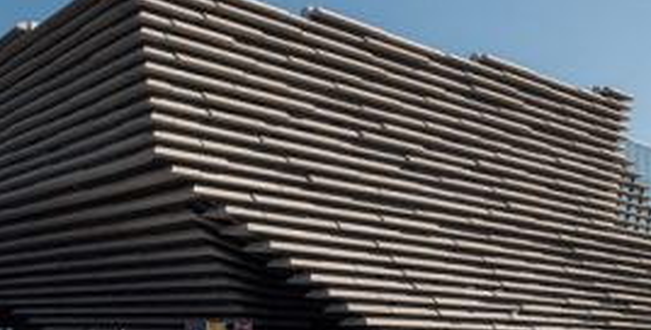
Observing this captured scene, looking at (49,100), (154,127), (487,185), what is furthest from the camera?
(487,185)

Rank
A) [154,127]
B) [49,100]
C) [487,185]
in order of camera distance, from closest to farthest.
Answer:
[154,127] → [49,100] → [487,185]

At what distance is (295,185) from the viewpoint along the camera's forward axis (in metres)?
30.4

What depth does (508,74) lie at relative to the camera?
130ft

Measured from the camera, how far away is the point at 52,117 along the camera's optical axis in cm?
3189

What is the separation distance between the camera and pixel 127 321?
113 ft

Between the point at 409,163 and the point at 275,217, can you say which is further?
the point at 409,163

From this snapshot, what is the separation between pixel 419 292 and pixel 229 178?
25.8 ft

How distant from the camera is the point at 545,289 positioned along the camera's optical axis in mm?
39357

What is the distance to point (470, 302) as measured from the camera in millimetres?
35288

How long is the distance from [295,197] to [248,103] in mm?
2842

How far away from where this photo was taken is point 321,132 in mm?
31596

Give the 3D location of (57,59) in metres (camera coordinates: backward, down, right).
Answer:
(-31.82, -3.07, -7.85)

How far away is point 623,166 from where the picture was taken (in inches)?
1791

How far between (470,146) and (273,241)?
10627 mm

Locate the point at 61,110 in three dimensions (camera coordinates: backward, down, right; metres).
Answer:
(-31.16, -1.53, -7.52)

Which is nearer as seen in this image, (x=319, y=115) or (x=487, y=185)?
(x=319, y=115)

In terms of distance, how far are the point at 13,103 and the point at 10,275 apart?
6.84 meters

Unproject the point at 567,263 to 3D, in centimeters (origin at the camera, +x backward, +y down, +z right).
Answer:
(-4081, 339, 840)

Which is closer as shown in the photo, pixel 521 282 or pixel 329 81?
pixel 329 81

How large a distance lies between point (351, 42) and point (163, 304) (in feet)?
31.7

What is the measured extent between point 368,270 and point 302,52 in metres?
6.36

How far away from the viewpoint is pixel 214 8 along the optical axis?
29.3 m
